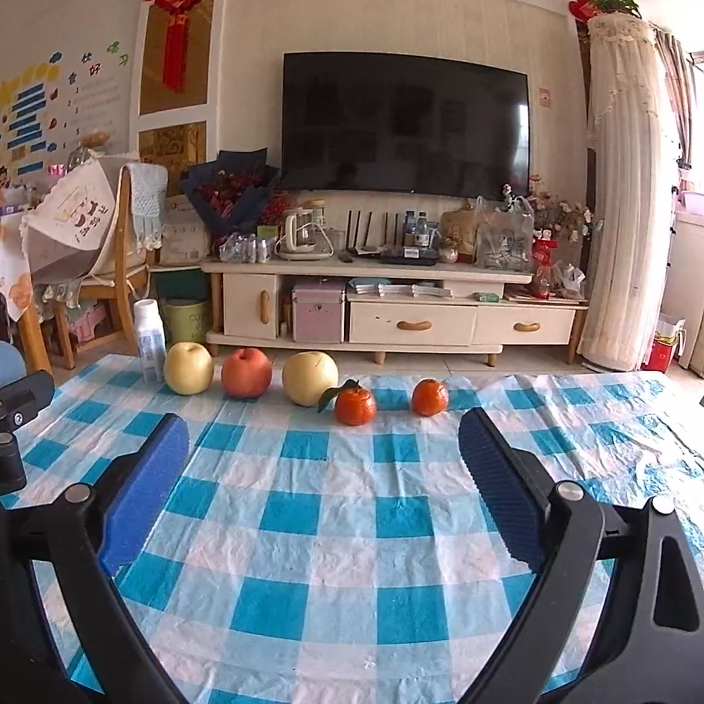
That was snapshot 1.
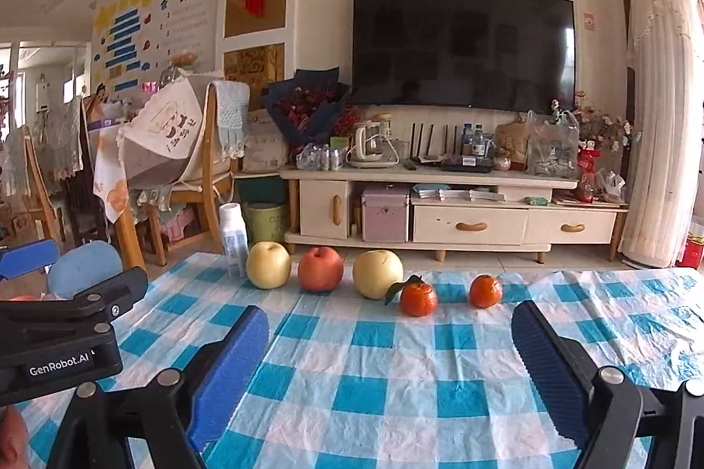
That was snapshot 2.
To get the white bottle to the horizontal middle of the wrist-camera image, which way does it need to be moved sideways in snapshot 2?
right

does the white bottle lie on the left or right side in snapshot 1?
left

